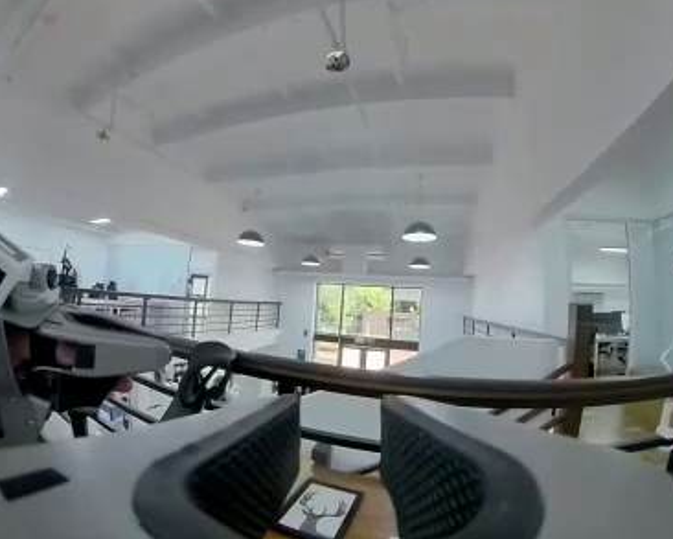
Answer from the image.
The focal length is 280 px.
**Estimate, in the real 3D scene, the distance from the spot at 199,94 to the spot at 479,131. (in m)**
They're about 3.83 m apart.

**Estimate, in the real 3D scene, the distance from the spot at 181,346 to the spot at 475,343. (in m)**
They're about 2.02 m apart.

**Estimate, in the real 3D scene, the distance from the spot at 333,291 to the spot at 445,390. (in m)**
They're about 6.06 m apart.

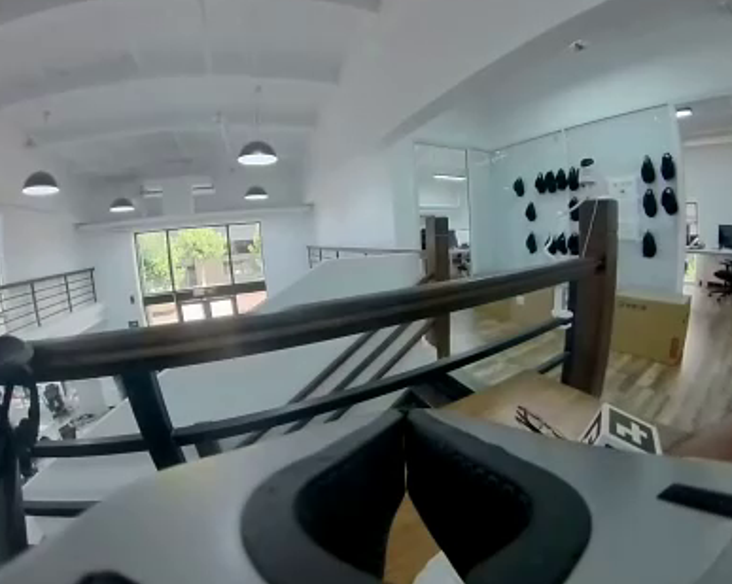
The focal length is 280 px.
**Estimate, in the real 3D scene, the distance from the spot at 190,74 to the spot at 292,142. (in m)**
They're about 2.65 m apart.

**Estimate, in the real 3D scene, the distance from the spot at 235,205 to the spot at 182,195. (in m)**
They're about 1.07 m apart.

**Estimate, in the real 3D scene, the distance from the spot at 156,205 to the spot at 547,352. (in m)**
They're about 7.04 m apart.

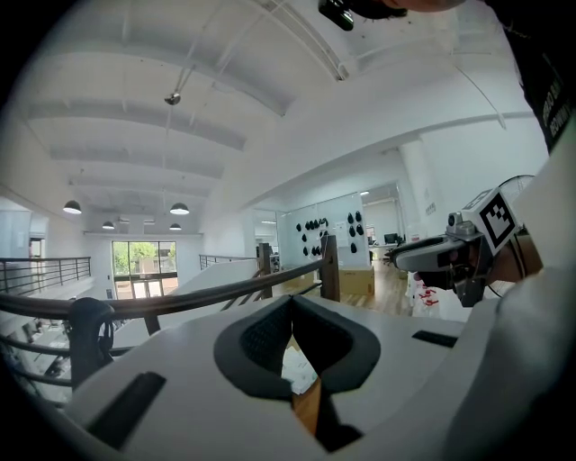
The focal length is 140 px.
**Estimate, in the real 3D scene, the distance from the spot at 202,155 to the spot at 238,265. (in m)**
They're about 2.99 m apart.

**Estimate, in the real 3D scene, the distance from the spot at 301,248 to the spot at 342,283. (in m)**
They're about 1.69 m apart.

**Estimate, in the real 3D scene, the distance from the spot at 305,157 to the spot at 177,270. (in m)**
They're about 6.64 m apart.

